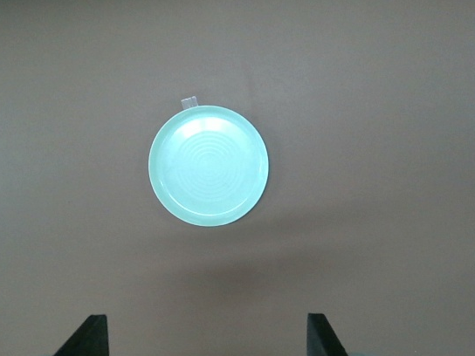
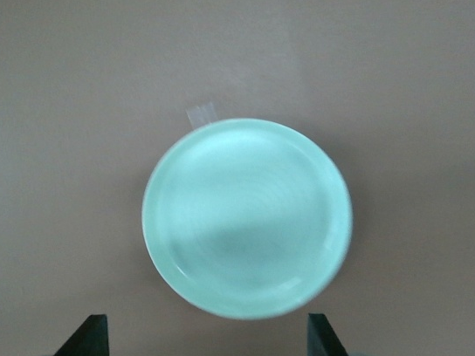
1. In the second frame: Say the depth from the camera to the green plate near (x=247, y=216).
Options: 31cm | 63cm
31cm
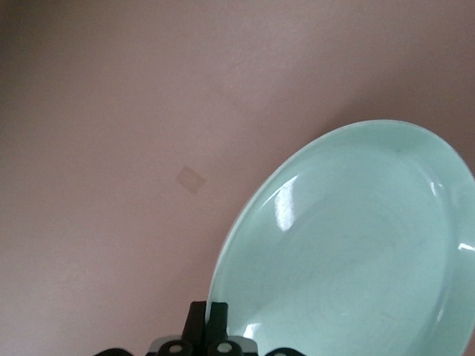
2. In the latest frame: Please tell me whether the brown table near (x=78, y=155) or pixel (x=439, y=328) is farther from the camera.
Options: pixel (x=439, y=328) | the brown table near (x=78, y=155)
the brown table near (x=78, y=155)
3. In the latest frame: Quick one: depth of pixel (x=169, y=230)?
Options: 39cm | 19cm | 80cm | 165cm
39cm
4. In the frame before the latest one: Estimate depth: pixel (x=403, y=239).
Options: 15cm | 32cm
32cm
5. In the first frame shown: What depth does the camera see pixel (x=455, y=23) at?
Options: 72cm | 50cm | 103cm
50cm
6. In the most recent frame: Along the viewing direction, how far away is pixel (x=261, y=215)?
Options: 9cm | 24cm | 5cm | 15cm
15cm
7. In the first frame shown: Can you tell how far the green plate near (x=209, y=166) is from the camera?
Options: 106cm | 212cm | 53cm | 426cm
53cm
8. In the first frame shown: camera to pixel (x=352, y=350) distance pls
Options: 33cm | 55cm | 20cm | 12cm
55cm
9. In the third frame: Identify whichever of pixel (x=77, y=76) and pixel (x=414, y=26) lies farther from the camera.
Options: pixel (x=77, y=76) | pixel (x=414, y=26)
pixel (x=77, y=76)
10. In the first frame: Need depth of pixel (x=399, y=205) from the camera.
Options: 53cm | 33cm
53cm
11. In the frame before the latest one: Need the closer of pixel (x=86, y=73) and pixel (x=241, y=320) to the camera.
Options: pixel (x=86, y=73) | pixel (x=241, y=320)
pixel (x=86, y=73)
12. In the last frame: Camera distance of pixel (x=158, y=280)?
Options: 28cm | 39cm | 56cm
39cm
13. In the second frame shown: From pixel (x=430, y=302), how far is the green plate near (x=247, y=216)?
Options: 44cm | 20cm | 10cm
20cm
